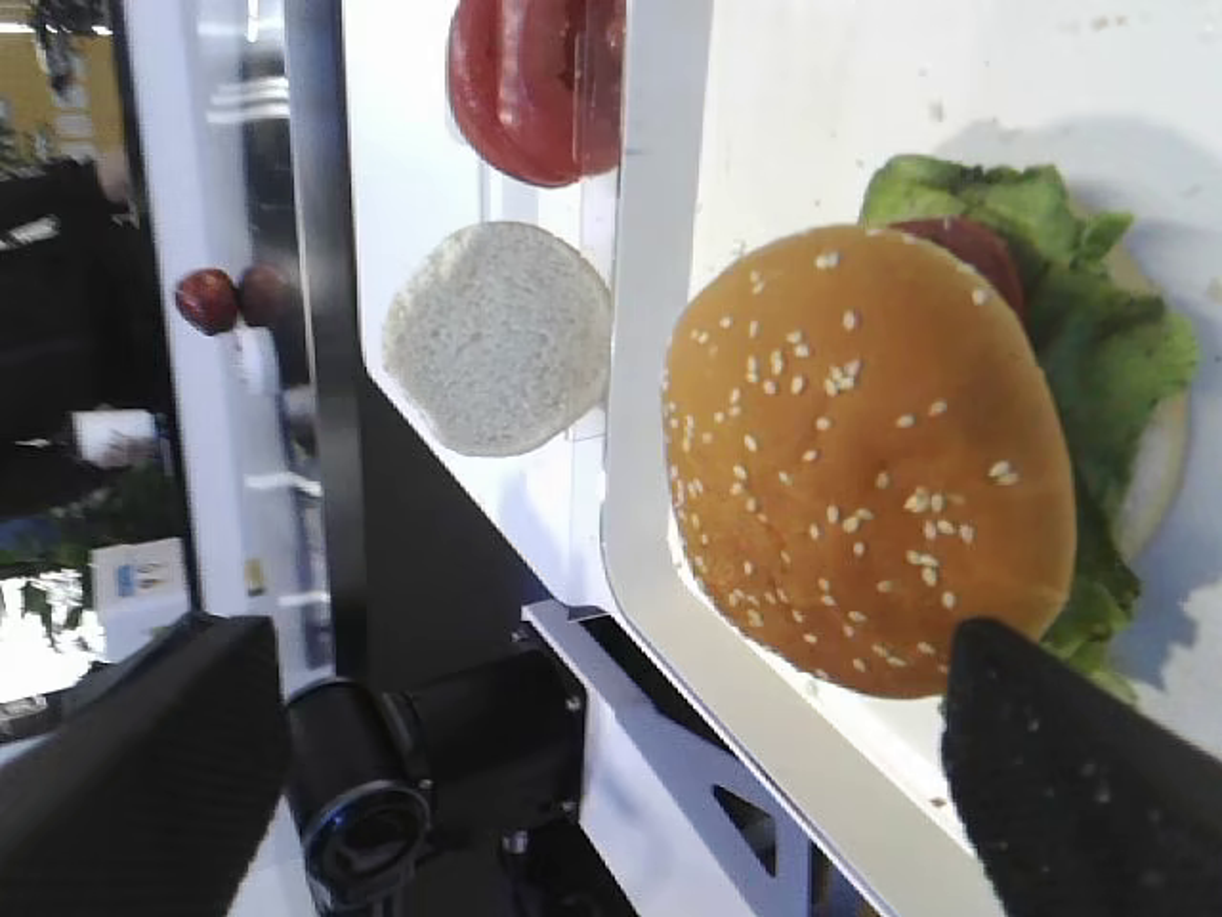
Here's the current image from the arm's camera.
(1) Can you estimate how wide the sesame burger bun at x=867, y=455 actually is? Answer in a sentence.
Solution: I'd say 0.075 metres.
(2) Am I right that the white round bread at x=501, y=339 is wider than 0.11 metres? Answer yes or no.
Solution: no
